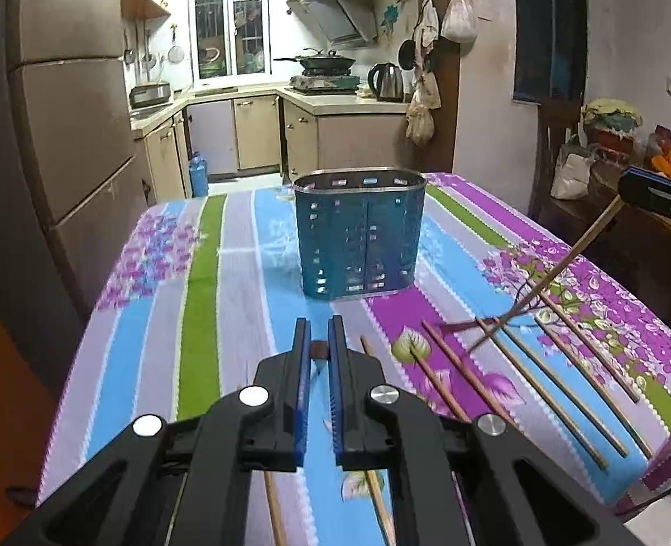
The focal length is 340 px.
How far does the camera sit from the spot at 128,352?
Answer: 335 millimetres from the camera.
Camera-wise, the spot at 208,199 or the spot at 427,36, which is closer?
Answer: the spot at 208,199
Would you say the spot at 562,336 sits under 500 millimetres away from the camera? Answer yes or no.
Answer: yes
